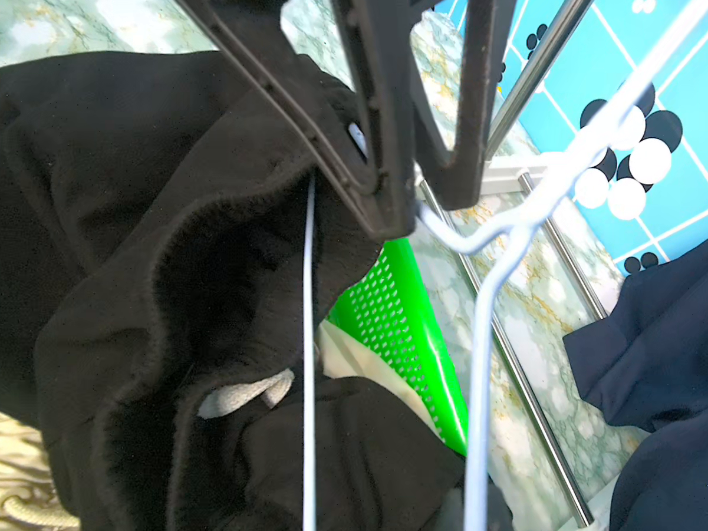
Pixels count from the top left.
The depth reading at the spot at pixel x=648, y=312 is 0.396 meters.
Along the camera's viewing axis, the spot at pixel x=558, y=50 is 0.348 meters out.
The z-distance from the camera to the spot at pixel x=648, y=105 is 0.439 meters.
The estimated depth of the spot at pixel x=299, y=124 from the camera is 0.119 meters.
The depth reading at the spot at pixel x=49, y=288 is 0.257 meters.
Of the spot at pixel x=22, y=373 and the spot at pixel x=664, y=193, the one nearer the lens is the spot at pixel x=22, y=373.
